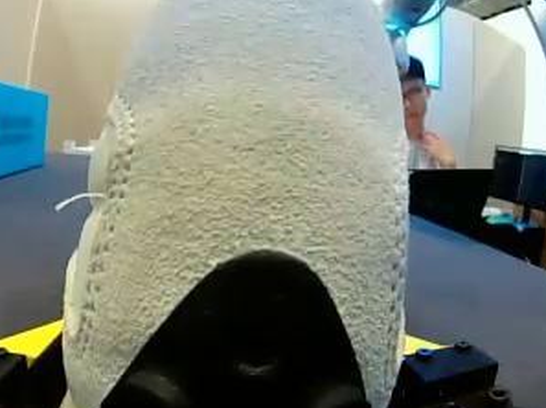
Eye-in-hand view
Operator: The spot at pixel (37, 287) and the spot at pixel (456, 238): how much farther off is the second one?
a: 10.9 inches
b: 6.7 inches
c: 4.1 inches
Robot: a
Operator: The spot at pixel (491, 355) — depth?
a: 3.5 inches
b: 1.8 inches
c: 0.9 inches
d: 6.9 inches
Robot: d
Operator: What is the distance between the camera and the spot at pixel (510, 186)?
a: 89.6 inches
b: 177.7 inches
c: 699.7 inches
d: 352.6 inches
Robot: a
